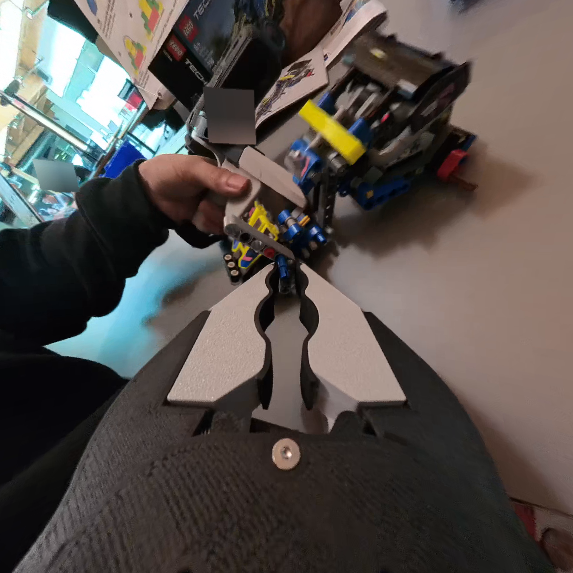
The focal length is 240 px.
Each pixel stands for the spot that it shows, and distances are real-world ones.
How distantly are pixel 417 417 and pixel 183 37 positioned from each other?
0.50 meters

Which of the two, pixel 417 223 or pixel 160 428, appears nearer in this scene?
pixel 160 428

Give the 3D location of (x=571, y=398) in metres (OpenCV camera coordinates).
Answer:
(0.101, 0.040, 0.085)

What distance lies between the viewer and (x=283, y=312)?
0.19 metres

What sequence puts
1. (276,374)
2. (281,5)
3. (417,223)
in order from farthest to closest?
(281,5)
(276,374)
(417,223)

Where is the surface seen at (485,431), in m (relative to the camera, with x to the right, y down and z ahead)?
(0.078, 0.057, 0.095)

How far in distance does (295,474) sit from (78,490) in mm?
43

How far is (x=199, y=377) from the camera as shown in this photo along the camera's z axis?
0.07 m

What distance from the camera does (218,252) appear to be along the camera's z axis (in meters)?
0.29

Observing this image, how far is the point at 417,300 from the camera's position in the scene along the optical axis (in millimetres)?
130

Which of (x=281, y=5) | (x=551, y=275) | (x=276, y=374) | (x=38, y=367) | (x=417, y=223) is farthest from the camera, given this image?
(x=281, y=5)

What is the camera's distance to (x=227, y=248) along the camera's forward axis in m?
0.28

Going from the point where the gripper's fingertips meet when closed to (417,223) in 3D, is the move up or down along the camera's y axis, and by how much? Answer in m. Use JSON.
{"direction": "up", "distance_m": 0.024}

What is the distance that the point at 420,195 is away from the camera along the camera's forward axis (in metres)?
0.15

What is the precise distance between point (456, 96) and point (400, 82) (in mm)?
28

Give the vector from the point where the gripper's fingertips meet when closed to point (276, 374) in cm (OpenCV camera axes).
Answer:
(-0.7, 7.6, 1.5)

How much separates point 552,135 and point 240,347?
0.600ft

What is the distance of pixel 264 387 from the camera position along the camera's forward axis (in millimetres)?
74

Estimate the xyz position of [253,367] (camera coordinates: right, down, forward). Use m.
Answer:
(-0.010, 0.024, 0.072)

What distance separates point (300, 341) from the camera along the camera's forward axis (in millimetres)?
167

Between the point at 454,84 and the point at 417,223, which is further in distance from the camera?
the point at 417,223

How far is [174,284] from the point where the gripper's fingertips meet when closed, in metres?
0.24

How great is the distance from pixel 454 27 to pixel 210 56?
1.042 ft

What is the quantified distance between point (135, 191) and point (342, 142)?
0.20 metres

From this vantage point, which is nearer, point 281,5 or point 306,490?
point 306,490

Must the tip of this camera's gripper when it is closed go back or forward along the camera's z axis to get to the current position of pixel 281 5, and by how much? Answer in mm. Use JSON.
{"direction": "forward", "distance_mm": 166}

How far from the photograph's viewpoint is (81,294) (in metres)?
0.27
